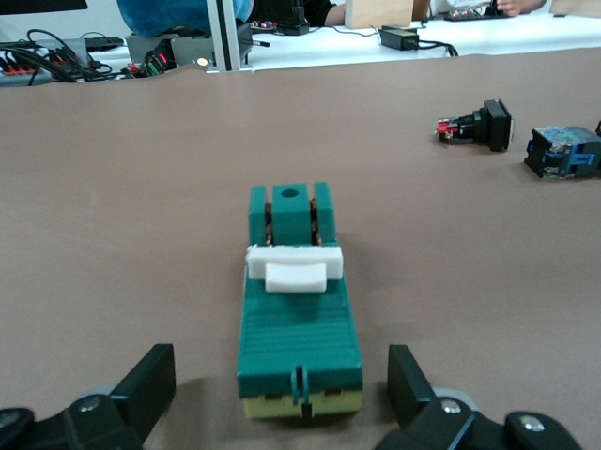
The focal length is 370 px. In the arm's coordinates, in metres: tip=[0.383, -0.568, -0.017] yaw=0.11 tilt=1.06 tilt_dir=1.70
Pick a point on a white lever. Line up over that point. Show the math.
White lever: at (293, 268)
Spot straight below the gripper: (280, 366)
Offset right in the image ~ 0.009 m
Offset up in the image ~ 0.006 m
Image right, in the arm's axes = (cos(yaw), sin(yaw)) = (cos(0.11), sin(0.11)) = (0.994, 0.110)
Image up, in the arm's axes = (-sin(yaw), cos(yaw)) = (-0.110, 0.994)
Move = offset right * image right + offset up * image up = 0.009 * (0.994, 0.110) + 0.006 * (-0.110, 0.994) = (0.008, 0.007) m
New position = tip + move = (0.383, -0.568) + (0.008, 0.007) = (0.391, -0.561) m
Length of the move = sqrt(0.008**2 + 0.007**2) = 0.011 m
Already lined up (within 0.02 m)? 0.011 < 0.02, so yes
